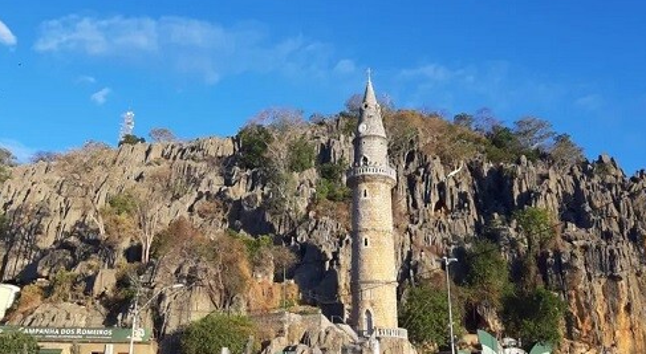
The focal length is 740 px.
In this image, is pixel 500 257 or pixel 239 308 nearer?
pixel 239 308

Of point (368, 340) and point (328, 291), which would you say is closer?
point (368, 340)

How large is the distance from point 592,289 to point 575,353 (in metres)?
5.29

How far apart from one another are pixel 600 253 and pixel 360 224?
23296mm

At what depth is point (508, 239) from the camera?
65479mm

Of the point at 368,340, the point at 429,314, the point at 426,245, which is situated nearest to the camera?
the point at 368,340

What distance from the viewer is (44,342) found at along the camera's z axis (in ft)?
164

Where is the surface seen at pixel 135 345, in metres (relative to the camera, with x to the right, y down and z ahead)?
(-12.32, 11.10, 48.90)

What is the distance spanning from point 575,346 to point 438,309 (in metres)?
12.3

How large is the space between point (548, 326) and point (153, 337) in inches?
1161

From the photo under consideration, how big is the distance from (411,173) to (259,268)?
86.5ft

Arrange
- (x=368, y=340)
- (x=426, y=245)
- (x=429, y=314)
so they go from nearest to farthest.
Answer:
1. (x=368, y=340)
2. (x=429, y=314)
3. (x=426, y=245)

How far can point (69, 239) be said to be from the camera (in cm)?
6766

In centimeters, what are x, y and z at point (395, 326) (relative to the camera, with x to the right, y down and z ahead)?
(487, 1001, 4974)

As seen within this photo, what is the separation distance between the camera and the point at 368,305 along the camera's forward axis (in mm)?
49249

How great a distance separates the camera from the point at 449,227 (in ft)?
230

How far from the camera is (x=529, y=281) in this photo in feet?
205

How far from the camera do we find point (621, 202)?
7148cm

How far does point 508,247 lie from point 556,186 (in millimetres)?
12517

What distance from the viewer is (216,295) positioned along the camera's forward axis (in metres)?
53.0

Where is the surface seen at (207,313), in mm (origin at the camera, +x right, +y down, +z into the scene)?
(-7994, 9460, 51410)

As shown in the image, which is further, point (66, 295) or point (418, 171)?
point (418, 171)

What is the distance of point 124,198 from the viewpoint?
238 feet
